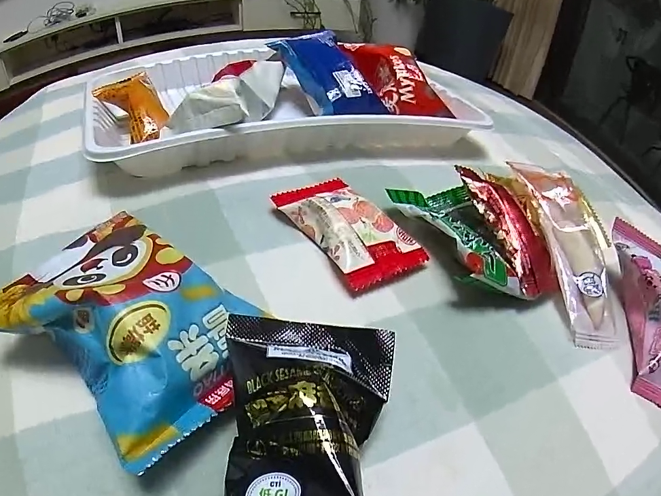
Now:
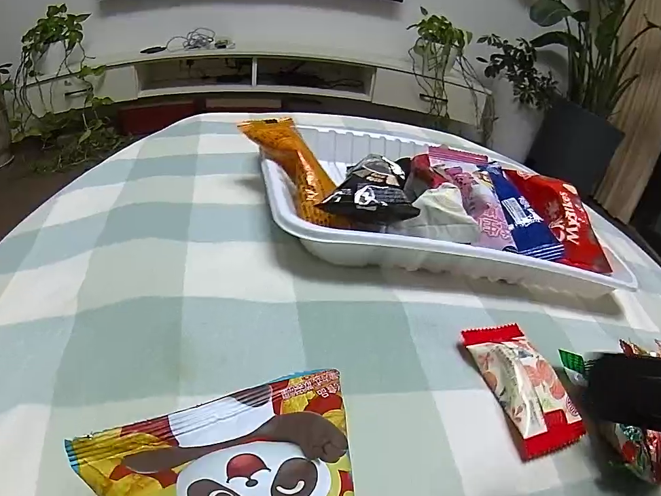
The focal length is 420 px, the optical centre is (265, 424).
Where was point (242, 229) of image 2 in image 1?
[72, 174]
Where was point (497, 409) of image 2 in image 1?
[319, 255]
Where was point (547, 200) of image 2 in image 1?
[378, 66]
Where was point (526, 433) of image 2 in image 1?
[347, 268]
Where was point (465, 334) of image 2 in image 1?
[276, 198]
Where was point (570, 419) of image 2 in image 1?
[405, 248]
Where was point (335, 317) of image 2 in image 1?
[148, 218]
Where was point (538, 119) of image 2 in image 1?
[418, 13]
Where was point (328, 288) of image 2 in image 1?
[144, 197]
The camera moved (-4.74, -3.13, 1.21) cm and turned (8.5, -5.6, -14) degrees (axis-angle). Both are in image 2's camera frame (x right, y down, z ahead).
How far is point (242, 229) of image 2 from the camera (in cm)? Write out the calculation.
Match in image 1: (72, 174)
Lens distortion: too large to triangulate
Depth by eye ≈ 22.1 cm
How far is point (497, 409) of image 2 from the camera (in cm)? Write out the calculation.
Match in image 1: (319, 255)
Lens distortion: too large to triangulate
Depth by eye ≈ 16.2 cm
